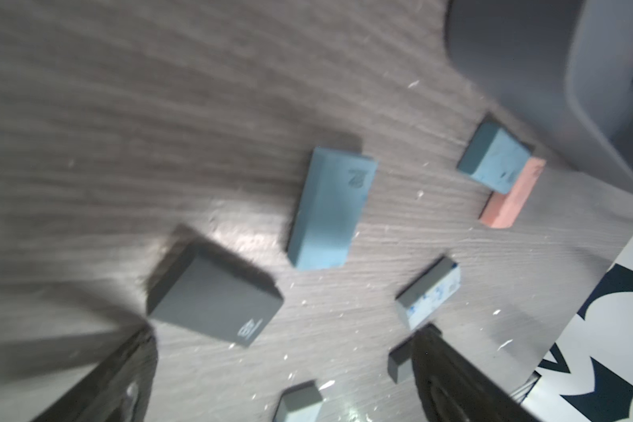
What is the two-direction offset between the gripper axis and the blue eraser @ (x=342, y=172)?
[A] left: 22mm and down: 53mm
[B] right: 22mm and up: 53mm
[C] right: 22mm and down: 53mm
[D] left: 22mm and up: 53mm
[B]
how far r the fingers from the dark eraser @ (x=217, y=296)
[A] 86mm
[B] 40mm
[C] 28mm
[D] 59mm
[C]
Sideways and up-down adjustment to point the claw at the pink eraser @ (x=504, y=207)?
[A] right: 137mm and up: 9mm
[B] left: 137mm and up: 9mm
[A]
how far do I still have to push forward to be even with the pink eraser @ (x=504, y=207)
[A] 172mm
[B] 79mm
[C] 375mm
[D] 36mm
[B]
